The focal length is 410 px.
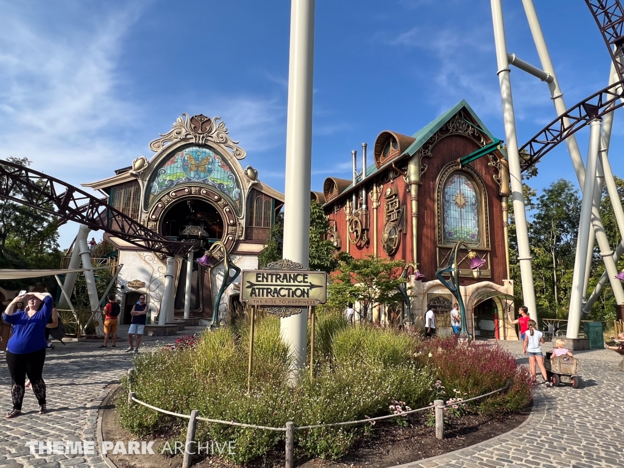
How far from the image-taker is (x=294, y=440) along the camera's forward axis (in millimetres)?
4594

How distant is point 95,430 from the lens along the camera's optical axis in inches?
213

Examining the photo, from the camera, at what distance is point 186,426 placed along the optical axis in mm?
4930

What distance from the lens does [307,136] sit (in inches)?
281

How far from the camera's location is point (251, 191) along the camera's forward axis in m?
27.3

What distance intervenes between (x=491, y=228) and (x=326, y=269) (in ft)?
29.9

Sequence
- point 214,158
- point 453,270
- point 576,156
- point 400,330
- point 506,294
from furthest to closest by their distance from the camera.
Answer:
point 214,158, point 506,294, point 576,156, point 453,270, point 400,330

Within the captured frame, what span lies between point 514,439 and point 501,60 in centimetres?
1524

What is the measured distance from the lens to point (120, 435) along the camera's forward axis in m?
5.25

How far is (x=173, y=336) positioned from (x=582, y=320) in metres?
22.4

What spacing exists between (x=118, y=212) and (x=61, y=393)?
10609mm

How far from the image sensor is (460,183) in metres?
21.7

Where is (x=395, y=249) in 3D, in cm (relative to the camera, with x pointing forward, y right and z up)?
(2130, 435, -81)

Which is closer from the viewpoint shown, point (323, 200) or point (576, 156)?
point (576, 156)

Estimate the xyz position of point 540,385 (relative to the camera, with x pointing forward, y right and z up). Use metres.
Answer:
(8.70, 4.85, -3.21)

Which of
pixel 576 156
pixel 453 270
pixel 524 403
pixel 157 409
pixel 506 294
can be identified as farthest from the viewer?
pixel 506 294

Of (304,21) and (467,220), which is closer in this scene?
(304,21)

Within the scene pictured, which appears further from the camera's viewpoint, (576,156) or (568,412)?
(576,156)

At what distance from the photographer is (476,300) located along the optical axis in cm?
2042

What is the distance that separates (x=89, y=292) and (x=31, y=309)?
11.2m

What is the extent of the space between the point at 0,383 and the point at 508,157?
54.4 ft

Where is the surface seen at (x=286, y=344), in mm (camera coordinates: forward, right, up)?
(6457, -408, -1742)

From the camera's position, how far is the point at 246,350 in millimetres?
6883
